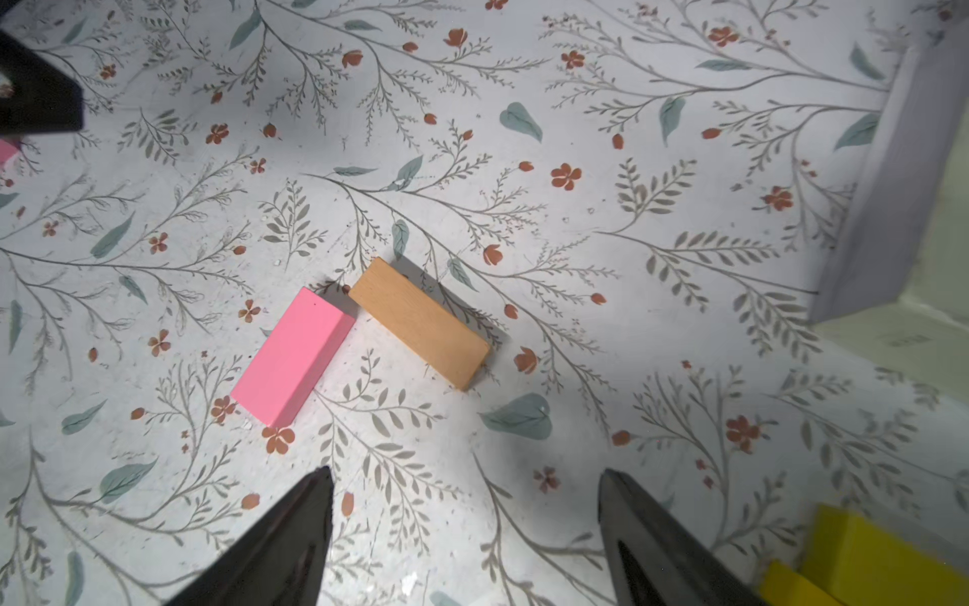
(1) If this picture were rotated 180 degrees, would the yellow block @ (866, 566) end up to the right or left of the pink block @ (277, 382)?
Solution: left
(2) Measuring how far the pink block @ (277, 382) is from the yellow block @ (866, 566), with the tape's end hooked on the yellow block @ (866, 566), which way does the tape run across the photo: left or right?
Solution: left
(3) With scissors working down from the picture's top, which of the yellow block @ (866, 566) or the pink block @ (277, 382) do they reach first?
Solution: the pink block
